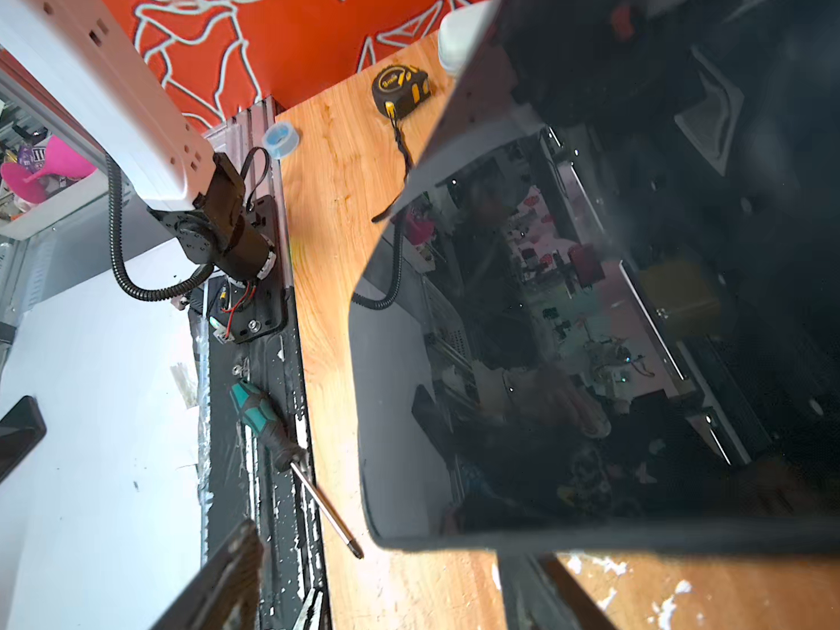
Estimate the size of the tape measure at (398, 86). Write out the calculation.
Physical span: about 6.5 cm
Opposite edges: (383, 69), (416, 107)
Span in pixels = sqrt((416 - 383)^2 + (107 - 69)^2) = 50 px
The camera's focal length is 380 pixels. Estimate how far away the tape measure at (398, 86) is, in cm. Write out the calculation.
Depth = focal length * physical span / span in pixels = 380 * 6.5 / 50 = 49.4 cm
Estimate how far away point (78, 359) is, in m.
0.550
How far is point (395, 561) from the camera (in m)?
0.314
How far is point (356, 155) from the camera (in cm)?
51.7
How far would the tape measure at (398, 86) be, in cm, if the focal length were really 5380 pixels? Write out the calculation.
Depth = focal length * physical span / span in pixels = 5380 * 6.5 / 50 = 699.4 cm
